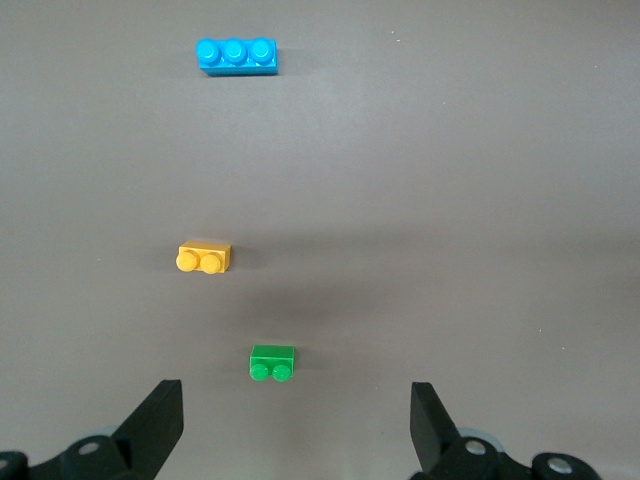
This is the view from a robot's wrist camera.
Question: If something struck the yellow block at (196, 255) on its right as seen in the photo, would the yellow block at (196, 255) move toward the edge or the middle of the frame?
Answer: the edge

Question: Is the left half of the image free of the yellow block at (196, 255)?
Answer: no

